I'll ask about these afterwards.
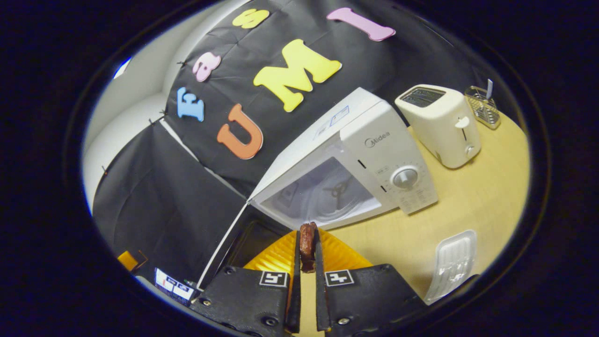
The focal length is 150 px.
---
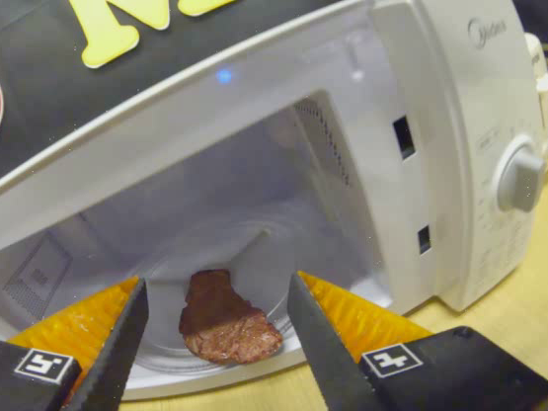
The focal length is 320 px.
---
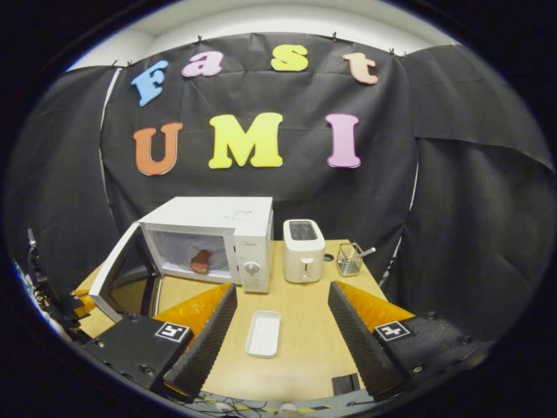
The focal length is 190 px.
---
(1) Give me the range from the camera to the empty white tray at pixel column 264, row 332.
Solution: I'd estimate 0.361 m.
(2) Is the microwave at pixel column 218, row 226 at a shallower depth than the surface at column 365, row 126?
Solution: Yes
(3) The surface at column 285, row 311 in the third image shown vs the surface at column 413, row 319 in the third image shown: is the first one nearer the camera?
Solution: No
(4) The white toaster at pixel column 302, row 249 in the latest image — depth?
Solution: 0.517 m, roughly.
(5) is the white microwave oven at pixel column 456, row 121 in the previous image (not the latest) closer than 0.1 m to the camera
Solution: No
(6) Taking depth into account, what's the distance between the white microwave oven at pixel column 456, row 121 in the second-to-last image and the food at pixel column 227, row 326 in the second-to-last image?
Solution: Around 0.214 m, point to point.
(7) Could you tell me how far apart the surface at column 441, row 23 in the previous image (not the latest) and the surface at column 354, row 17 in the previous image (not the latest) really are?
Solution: approx 0.040 m
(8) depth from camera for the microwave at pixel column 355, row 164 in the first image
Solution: The microwave at pixel column 355, row 164 in the first image sits about 0.216 m away.
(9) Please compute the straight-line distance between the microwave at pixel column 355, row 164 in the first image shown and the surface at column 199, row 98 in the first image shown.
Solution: ~1.056 m
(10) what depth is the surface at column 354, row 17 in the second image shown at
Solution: Somewhere near 0.093 m.
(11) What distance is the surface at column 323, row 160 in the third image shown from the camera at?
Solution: The camera is 0.841 m from the surface at column 323, row 160 in the third image shown.
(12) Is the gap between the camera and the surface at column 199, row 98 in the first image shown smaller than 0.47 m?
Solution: No
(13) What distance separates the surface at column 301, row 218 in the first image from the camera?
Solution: Looks like 0.426 m.
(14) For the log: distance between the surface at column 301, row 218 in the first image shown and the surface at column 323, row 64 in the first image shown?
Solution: My estimate is 0.681 m.
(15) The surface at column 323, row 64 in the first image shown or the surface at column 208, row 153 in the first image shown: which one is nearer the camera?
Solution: The surface at column 323, row 64 in the first image shown, I think.
